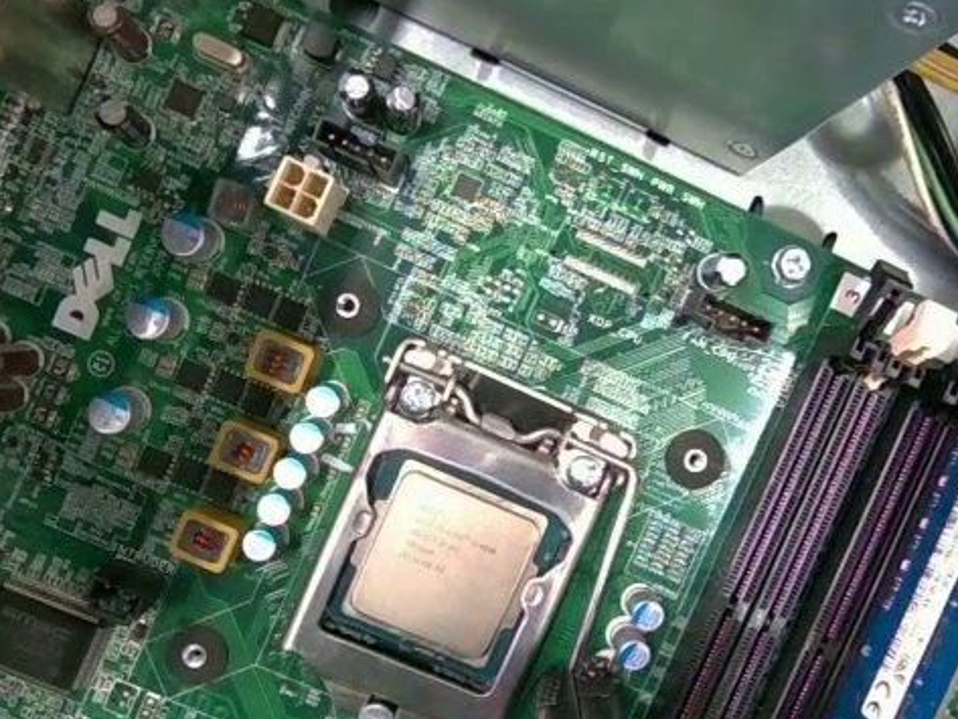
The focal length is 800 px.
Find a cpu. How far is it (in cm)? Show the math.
Position in the image: (452, 541)
Opposite edges: (412, 638), (475, 487)
Size in the image = √((475 − 412)² + (638 − 487)²) = 164 px
Physical size ≈ 3.2 cm
Distance from the camera = focal length × physical size / size in the image = 800 × 3.2 / 164 = 15.6 cm
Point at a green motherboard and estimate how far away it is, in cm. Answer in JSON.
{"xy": [549, 201], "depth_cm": 15.9}
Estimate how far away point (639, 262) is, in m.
0.160
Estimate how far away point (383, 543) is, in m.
0.154
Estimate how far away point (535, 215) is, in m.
0.159
